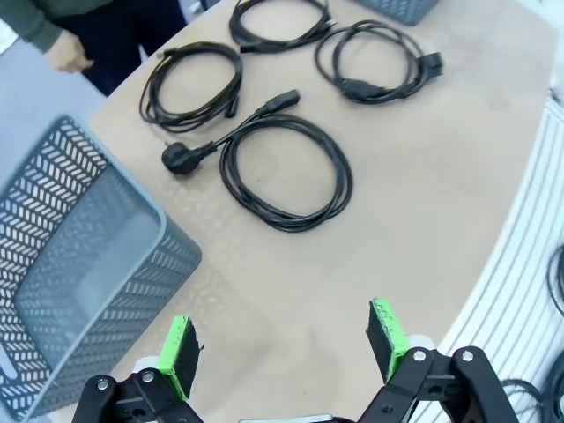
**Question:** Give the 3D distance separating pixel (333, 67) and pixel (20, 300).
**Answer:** 58.3 centimetres

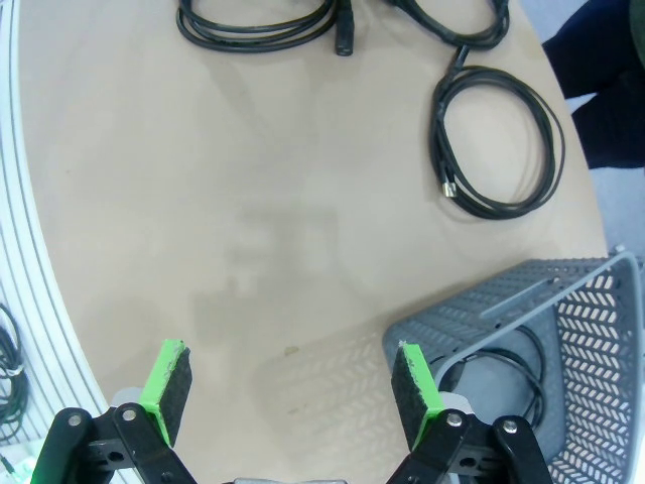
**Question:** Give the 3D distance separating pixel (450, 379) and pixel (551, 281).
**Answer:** 13.9 centimetres

